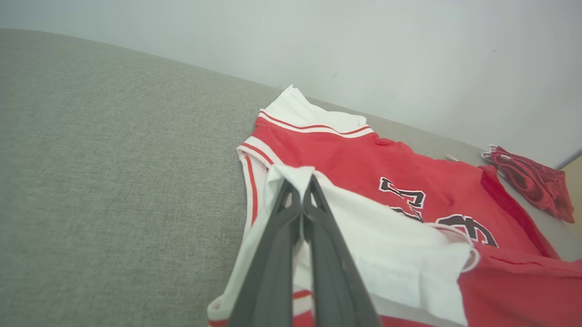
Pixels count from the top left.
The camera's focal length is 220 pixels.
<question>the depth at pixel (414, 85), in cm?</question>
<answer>58.8</answer>
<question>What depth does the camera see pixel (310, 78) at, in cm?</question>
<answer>53.7</answer>
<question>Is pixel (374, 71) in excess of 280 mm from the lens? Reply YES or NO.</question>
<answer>YES</answer>
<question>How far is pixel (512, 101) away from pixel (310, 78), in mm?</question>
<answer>670</answer>
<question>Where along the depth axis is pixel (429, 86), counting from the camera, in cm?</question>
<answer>59.6</answer>
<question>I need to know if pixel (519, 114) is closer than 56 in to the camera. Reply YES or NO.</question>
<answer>YES</answer>
